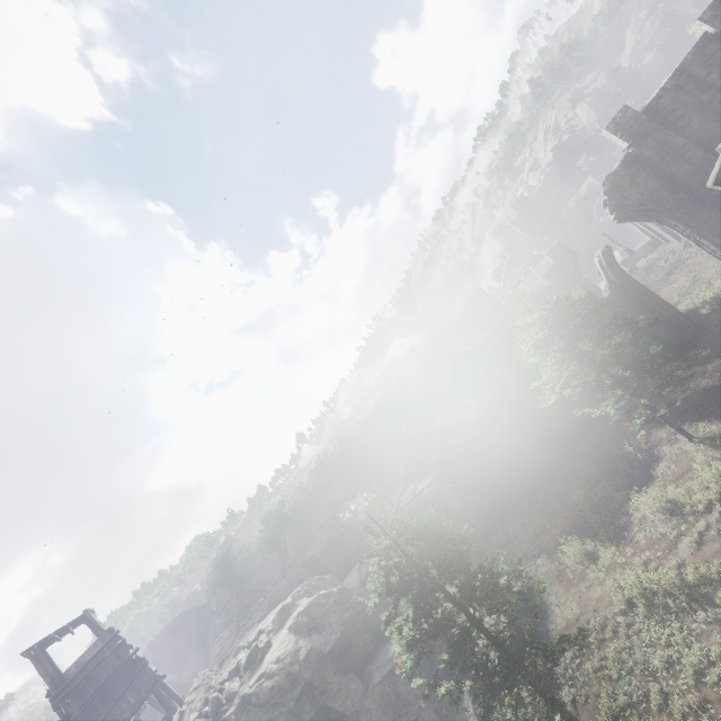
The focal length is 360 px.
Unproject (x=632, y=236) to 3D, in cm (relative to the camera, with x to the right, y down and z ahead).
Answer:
(4806, -2199, 6369)

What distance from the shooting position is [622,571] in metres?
12.7

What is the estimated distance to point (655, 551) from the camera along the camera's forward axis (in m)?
12.2

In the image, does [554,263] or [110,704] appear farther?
[554,263]

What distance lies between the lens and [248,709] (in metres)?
13.7

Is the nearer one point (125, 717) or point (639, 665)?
point (639, 665)

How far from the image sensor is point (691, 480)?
13.2m

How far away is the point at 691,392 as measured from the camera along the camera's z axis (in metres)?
16.9

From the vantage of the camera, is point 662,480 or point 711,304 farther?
point 711,304

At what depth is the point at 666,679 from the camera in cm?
919

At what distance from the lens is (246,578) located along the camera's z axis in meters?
72.3

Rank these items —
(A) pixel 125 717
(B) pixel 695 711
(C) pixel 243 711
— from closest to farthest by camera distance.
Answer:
(B) pixel 695 711 → (C) pixel 243 711 → (A) pixel 125 717

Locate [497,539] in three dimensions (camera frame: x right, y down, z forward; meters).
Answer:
(8.04, 10.49, 21.19)

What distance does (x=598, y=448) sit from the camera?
64.4 feet

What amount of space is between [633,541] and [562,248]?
47493 millimetres

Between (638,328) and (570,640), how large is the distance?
1132 cm

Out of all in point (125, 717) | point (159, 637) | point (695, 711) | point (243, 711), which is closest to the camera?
point (695, 711)

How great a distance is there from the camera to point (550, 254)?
51.6 m

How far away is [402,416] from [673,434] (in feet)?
107

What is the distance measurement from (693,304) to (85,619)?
140 feet

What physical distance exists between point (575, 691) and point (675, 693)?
294 cm

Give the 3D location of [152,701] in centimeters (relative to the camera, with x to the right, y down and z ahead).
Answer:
(-1616, 2650, 2803)

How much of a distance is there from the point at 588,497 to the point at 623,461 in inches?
91.4
